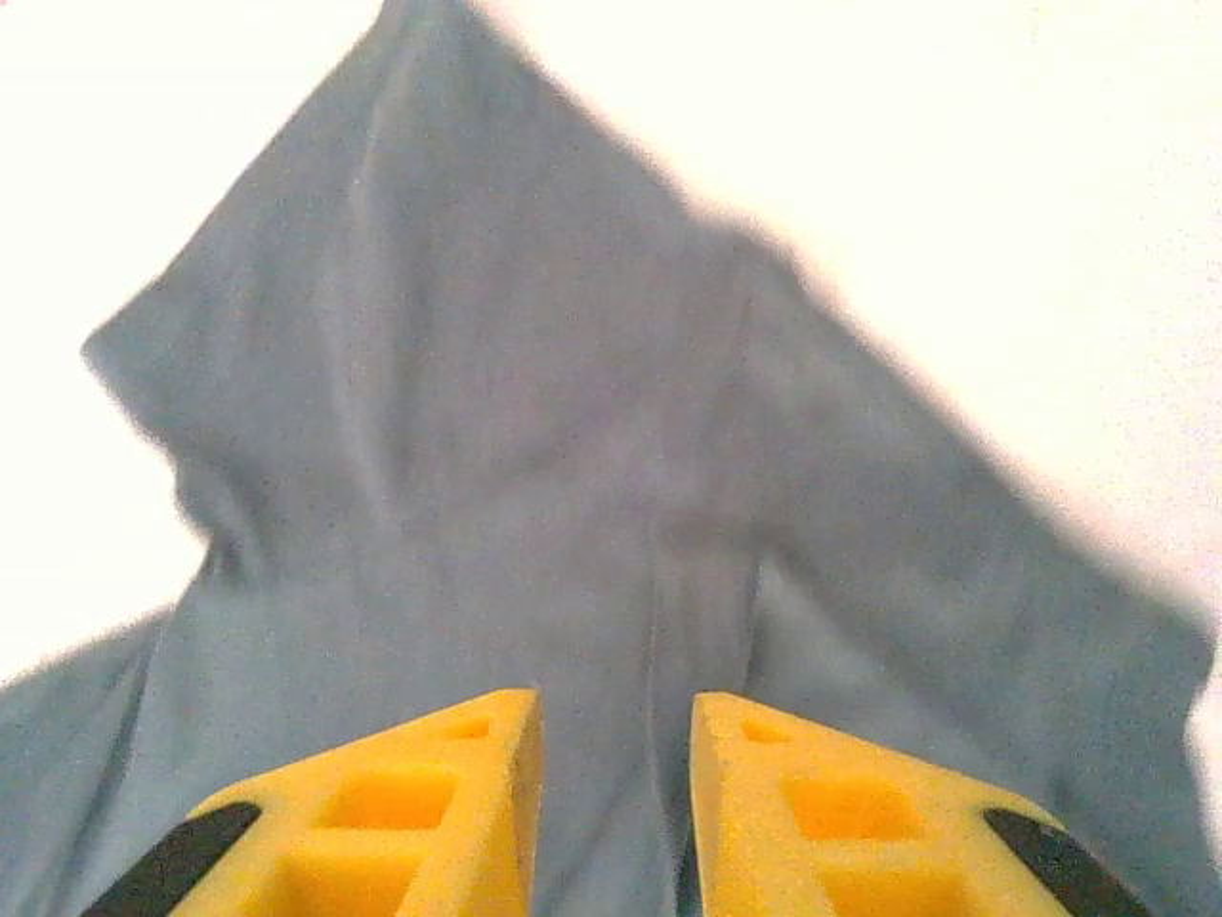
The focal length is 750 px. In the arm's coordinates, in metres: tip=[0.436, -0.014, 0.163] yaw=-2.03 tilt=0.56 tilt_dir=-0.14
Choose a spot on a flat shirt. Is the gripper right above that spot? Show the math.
Flat shirt: at (516, 421)
Where the gripper would land: (704, 594)
Offset right in the image: about -0.063 m
Offset up in the image: about 0.056 m
Image right, in the arm's axes = (cos(yaw), sin(yaw)) = (cos(-2.03), sin(-2.03)) = (-0.443, -0.896)
Image up, in the arm's axes = (-sin(yaw), cos(yaw)) = (0.896, -0.443)
Move = offset right * image right + offset up * image up = -0.063 * (-0.443, -0.896) + 0.056 * (0.896, -0.443) = (0.078, 0.032) m
Goal = tip + move = (0.436, -0.014) + (0.078, 0.032) = (0.514, 0.018) m
Distance to move = sqrt(0.078^2 + 0.032^2) = 0.084 m
Lined up (within 0.02 m)? 0.084 >= 0.02, so no
